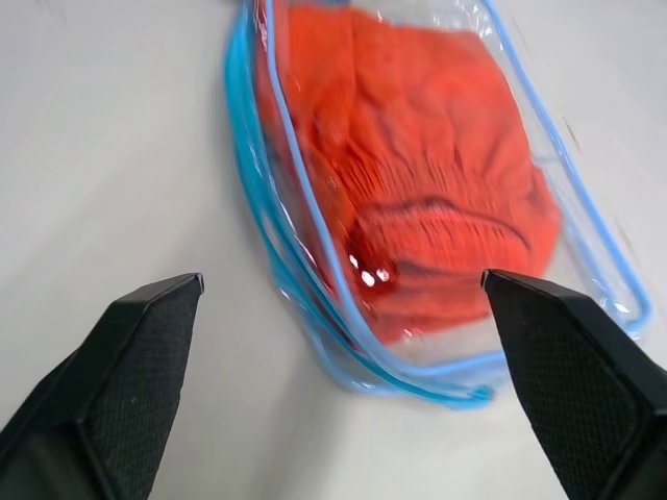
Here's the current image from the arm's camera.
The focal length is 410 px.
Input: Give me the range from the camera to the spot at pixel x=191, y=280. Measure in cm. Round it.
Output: 10 cm.
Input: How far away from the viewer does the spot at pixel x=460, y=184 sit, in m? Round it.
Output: 0.16 m.
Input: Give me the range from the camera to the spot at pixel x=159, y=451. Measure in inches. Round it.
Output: 3 in.
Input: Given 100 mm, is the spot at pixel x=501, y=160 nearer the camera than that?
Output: Nope.
